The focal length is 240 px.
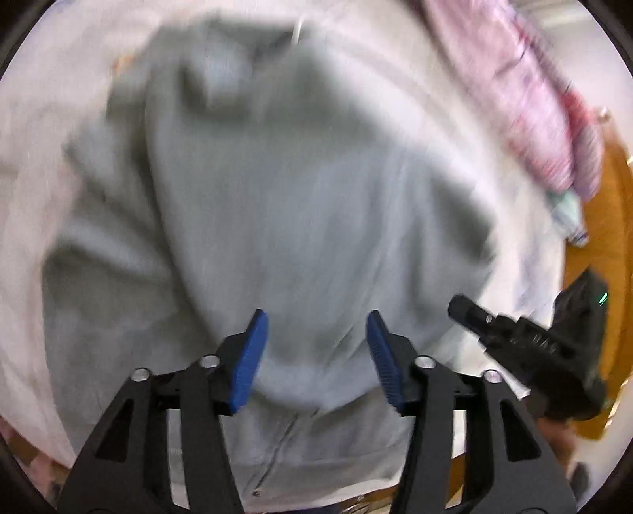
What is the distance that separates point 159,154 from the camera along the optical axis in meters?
0.128

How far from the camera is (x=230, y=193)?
151mm

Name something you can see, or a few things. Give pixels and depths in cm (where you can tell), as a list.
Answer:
- pink patterned quilt (514,91)
- white bedsheet (51,118)
- grey zip-up sweatshirt (301,205): 17.2 cm
- wooden floor (592,245)

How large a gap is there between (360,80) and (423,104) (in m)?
0.098

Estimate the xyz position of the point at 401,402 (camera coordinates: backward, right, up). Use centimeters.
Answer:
(-6.2, 2.6, -4.4)

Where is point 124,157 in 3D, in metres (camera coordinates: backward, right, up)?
(-0.116, -0.130, 0.068)

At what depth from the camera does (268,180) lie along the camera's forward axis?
162 millimetres

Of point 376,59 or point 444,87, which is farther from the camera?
point 444,87

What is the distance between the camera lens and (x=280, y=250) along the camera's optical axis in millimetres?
167

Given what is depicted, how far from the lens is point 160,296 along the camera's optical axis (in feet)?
0.437

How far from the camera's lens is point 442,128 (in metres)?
0.249

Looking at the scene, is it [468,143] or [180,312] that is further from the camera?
[468,143]

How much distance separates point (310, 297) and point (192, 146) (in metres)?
0.137

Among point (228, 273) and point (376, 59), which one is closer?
point (228, 273)

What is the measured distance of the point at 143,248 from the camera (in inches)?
5.02

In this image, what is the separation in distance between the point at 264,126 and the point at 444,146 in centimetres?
22.1

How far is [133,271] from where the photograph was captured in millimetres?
124

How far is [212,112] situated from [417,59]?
0.295 meters
